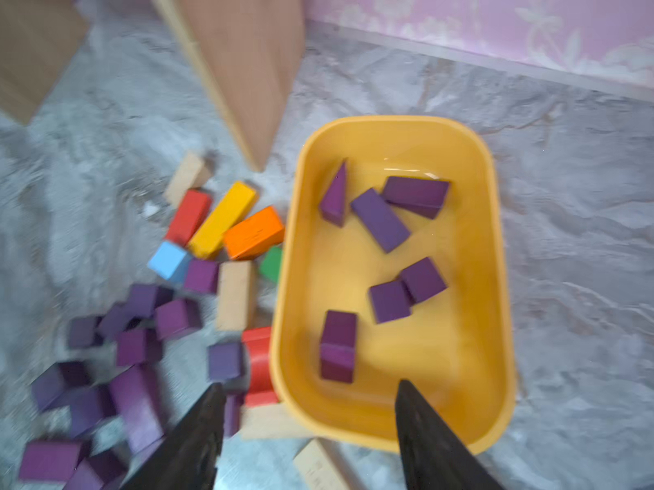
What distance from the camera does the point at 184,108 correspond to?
36.4 cm

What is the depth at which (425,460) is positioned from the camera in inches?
2.87

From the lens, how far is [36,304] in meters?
0.293

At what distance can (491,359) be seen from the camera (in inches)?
8.11

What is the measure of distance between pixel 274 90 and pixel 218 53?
0.116 m

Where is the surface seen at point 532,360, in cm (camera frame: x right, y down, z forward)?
(17.4, 9.2, 25.1)

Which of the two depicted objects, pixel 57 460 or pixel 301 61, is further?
pixel 301 61

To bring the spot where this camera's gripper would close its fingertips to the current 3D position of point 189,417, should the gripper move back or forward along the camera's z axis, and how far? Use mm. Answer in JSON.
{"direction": "back", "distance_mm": 19}

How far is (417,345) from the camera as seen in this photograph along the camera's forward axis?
0.257 metres

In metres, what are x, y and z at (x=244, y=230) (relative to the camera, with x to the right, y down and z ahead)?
(-0.084, -0.013, 0.272)

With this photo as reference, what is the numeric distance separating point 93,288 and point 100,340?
61mm

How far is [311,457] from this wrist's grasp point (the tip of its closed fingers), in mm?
171

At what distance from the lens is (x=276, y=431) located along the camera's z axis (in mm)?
232

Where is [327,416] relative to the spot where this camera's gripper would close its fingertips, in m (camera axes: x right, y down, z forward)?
(0.007, 0.067, 0.107)

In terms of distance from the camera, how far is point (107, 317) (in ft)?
0.883

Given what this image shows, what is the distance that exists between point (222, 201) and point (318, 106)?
0.166m

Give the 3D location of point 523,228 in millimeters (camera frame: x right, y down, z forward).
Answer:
(190, -15, 286)

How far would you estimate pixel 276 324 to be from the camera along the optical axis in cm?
20.7

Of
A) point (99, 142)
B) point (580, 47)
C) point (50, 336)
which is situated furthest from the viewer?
point (99, 142)

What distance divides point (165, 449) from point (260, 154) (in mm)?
284

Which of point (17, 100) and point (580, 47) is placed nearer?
point (580, 47)

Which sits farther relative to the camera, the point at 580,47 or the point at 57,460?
the point at 580,47

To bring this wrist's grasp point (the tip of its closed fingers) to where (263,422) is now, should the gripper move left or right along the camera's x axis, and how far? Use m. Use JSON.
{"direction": "left", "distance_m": 0.048}

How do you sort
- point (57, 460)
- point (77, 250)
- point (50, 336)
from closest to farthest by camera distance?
point (57, 460) < point (50, 336) < point (77, 250)

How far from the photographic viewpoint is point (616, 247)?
0.275m

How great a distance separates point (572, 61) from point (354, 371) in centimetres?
41.5

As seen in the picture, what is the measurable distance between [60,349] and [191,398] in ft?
0.536
